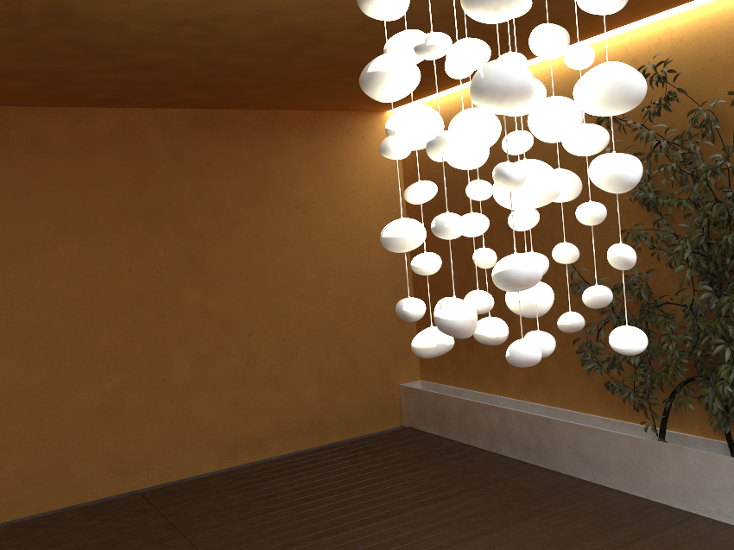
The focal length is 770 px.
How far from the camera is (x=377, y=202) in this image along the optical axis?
721cm

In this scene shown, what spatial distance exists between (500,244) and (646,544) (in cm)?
272

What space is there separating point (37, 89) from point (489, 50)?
13.3ft

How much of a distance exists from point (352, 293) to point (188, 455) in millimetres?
2003

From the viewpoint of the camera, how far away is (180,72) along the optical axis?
507cm

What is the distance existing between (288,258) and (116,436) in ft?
6.63

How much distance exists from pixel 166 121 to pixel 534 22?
3.14 metres

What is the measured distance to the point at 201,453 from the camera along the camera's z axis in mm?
6368

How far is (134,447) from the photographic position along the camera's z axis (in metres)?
6.10

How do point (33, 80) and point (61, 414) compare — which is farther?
point (61, 414)

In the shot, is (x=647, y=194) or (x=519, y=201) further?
(x=647, y=194)

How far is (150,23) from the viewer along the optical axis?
395 cm

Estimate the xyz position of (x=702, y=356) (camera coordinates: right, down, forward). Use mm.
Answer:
(1962, 475, 4408)

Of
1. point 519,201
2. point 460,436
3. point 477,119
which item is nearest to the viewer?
point 519,201

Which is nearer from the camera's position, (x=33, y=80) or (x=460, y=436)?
(x=33, y=80)

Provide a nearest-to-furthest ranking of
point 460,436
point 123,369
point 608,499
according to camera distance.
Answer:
point 608,499
point 123,369
point 460,436

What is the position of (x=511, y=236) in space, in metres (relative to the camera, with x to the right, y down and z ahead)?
(1.15, -0.31, 6.07)

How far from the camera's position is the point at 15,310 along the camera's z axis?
5691 millimetres

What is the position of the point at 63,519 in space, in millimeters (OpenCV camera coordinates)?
(-2160, 1741, 5543)

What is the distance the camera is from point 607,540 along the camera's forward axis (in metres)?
4.24

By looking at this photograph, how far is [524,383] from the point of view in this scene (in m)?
6.11

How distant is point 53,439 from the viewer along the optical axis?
581 centimetres

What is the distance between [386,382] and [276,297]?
1.38 m
